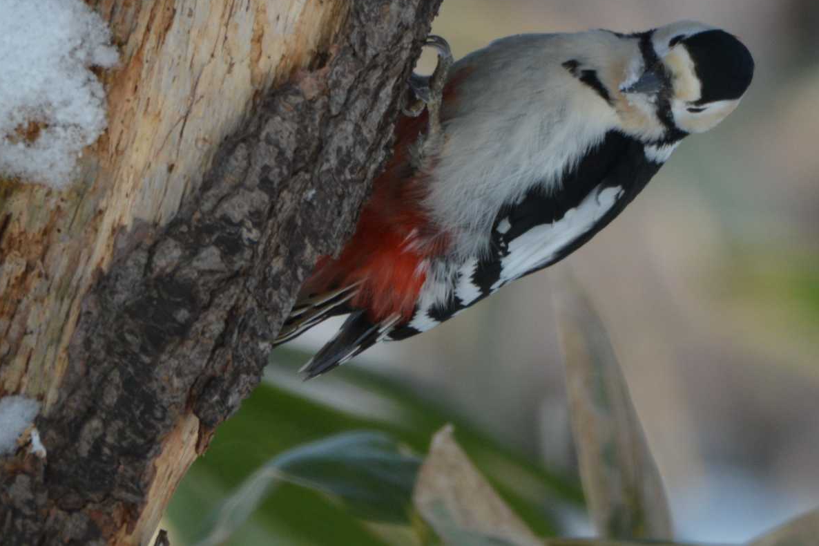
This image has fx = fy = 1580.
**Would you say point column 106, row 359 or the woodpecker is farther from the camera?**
woodpecker

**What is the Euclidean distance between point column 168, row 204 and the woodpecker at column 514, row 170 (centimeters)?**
16.1

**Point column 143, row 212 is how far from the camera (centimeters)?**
36.6

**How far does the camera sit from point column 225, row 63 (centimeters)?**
37.3

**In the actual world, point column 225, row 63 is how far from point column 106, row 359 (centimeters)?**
7.4

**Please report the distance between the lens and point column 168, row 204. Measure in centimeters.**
36.7

